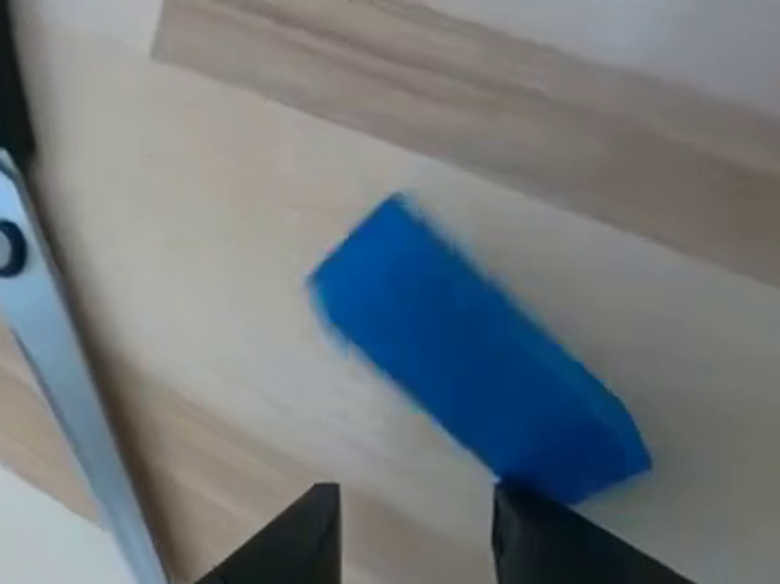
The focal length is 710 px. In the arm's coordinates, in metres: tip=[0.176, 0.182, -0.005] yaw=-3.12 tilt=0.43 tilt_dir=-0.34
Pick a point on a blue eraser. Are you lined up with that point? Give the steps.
Blue eraser: pixel (482, 388)
Going straight down, the gripper lands at: (435, 497)
Offset right in the picture ≈ 0.007 m
Offset up in the picture ≈ 0.019 m
Picture right, in the arm's axes = (cos(yaw), sin(yaw)) = (cos(-3.12), sin(-3.12)) = (-1.000, -0.022)
Picture up, in the arm's axes = (-sin(yaw), cos(yaw)) = (0.022, -1.000)
Move = offset right * picture right + offset up * picture up = 0.007 * (-1.000, -0.022) + 0.019 * (0.022, -1.000) = (-0.007, -0.019) m
New position = tip + move = (0.176, 0.182) + (-0.007, -0.019) = (0.169, 0.163) m
Length of the move = sqrt((-0.007)^2 + (-0.019)^2) = 0.02025 m
Lined up (within 0.02 m)? 0.02025 >= 0.02, so no
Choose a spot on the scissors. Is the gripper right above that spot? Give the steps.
Scissors: pixel (1, 236)
Going straight down, the gripper lands at: (435, 497)
Offset right in the picture ≈ -0.083 m
Offset up in the picture ≈ 0.041 m
Picture right, in the arm's axes = (cos(yaw), sin(yaw)) = (cos(-3.12), sin(-3.12)) = (-1.000, -0.022)
Picture up, in the arm's axes = (-sin(yaw), cos(yaw)) = (0.022, -1.000)
Move = offset right * picture right + offset up * picture up = -0.083 * (-1.000, -0.022) + 0.041 * (0.022, -1.000) = (0.084, -0.039) m
New position = tip + move = (0.176, 0.182) + (0.084, -0.039) = (0.260, 0.143) m
Length of the move = sqrt(0.084^2 + (-0.039)^2) = 0.093 m
Lined up (within 0.02 m)? 0.093 >= 0.02, so no
